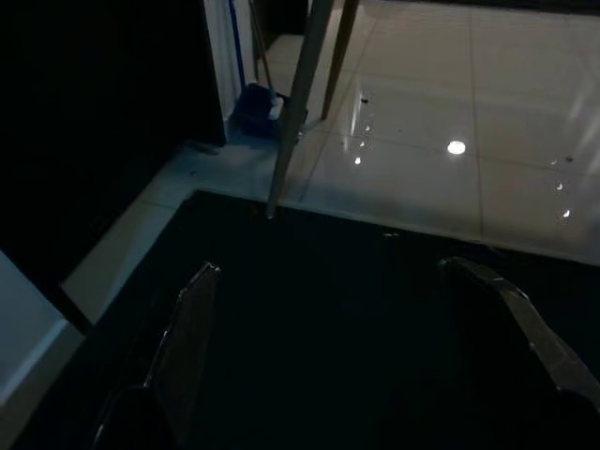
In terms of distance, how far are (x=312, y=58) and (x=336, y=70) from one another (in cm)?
55.1

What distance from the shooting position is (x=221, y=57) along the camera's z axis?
124.9 cm

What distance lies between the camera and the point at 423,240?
1102 millimetres

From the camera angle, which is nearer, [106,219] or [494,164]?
[106,219]

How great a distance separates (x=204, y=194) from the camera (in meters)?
1.23

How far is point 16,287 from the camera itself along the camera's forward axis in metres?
0.72

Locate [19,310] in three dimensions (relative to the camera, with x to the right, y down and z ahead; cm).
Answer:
(-55.6, 16.4, 74.3)

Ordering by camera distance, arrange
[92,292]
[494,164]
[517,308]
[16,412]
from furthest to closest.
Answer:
[494,164] > [92,292] > [16,412] > [517,308]

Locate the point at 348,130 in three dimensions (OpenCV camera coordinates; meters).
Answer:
(0.161, -0.365, 1.484)

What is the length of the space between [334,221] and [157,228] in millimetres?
517

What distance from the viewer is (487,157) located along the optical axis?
1377 millimetres

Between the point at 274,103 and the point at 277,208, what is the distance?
1.481ft

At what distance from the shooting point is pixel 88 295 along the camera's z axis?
0.97 metres

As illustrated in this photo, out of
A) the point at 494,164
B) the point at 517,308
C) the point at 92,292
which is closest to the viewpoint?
the point at 517,308

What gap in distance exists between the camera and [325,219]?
1156 mm

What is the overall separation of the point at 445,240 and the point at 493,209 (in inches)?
8.94

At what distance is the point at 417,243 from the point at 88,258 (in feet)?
2.99

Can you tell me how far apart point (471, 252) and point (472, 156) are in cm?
47.2

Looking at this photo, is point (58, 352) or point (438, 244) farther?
point (438, 244)

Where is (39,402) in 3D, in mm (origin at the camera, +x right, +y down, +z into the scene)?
(-563, 372, 812)

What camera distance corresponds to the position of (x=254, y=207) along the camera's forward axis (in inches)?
46.75

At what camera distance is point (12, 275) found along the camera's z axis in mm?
711
